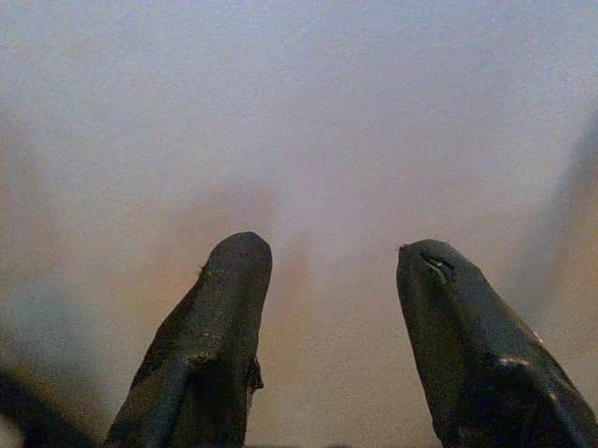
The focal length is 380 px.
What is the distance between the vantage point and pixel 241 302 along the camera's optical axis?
71 mm

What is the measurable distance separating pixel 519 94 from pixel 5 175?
0.298 m

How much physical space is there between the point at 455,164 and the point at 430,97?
5.3cm

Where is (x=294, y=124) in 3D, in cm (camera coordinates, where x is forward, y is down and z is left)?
(21.9, -5.7, 0.4)

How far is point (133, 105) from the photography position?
0.199 metres

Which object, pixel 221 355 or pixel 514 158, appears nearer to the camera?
pixel 221 355

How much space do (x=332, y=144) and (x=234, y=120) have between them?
5.9cm

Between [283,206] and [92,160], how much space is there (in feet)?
0.380

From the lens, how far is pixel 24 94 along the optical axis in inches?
7.40

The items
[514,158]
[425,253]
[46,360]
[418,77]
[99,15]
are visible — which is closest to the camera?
[425,253]

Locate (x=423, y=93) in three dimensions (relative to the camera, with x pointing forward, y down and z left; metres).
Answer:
(0.215, -0.073, -0.069)

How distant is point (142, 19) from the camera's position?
0.573ft

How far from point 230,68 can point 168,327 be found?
161mm

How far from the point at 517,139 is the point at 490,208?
2.16 inches

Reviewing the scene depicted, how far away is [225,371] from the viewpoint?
0.062 metres

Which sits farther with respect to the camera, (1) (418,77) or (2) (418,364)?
(1) (418,77)

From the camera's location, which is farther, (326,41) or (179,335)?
(326,41)

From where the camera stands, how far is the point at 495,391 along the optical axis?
6.1cm

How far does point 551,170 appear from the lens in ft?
0.853

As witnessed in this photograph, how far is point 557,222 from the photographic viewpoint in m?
0.293

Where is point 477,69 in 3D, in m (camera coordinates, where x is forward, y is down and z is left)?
(0.209, -0.085, -0.097)

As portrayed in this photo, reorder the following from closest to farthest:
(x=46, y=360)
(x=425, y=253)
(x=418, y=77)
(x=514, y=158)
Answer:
1. (x=425, y=253)
2. (x=418, y=77)
3. (x=514, y=158)
4. (x=46, y=360)

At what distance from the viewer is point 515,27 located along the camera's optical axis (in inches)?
7.72
